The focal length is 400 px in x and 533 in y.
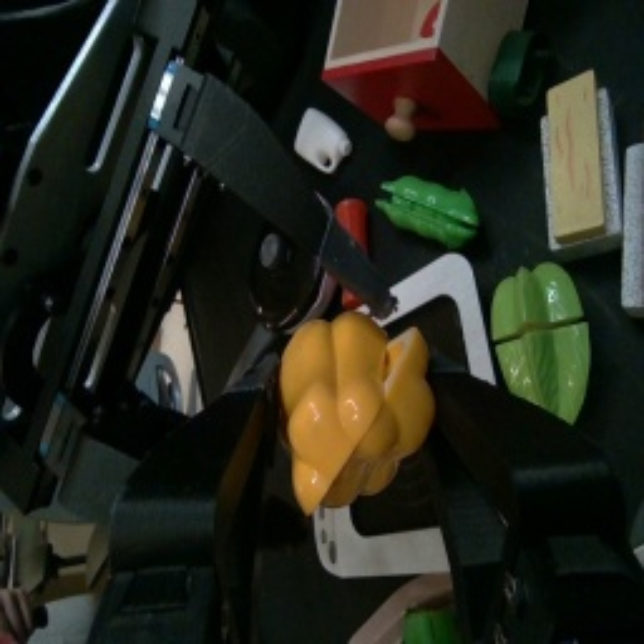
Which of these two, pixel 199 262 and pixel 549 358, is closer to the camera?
pixel 549 358

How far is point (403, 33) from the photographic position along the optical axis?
1.184 ft

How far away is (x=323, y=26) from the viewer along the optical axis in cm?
49.3

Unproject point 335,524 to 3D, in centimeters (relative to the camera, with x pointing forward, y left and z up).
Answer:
(30.4, -0.9, -11.8)

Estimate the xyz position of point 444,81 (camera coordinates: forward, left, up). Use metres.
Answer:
(0.260, -0.079, 0.118)

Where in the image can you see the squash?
(353, 416)

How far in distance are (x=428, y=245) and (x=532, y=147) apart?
0.087 meters

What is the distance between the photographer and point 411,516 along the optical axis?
26.1cm

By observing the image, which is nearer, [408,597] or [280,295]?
[408,597]

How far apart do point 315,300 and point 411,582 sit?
0.616ft

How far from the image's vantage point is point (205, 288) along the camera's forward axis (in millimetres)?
604

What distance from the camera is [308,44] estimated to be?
0.512 m

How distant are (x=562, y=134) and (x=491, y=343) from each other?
0.100 metres

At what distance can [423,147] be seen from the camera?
0.337 metres

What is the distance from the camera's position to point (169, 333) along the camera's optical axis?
0.668m

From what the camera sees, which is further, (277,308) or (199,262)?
(199,262)

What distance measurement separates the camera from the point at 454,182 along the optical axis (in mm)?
309

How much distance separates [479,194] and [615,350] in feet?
0.395
